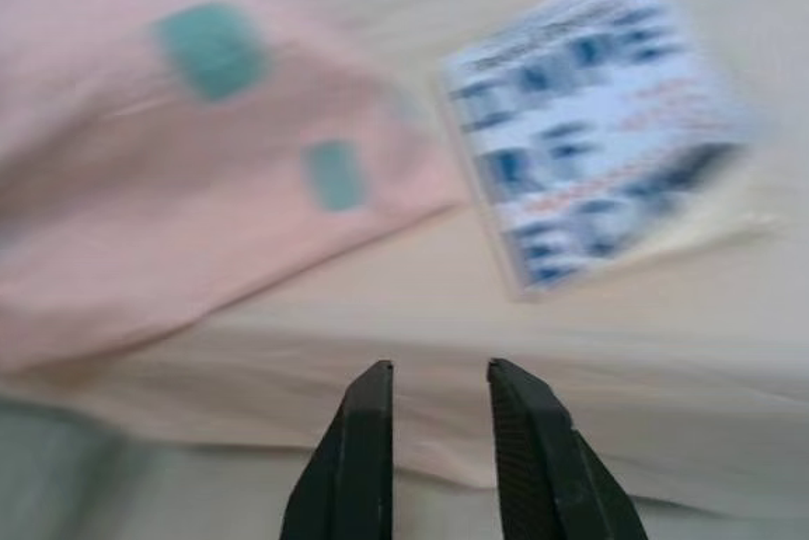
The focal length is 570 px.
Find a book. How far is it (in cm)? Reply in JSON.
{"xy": [600, 121], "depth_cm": 35.5}
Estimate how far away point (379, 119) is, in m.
0.390
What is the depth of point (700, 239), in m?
0.322
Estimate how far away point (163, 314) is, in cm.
38.3
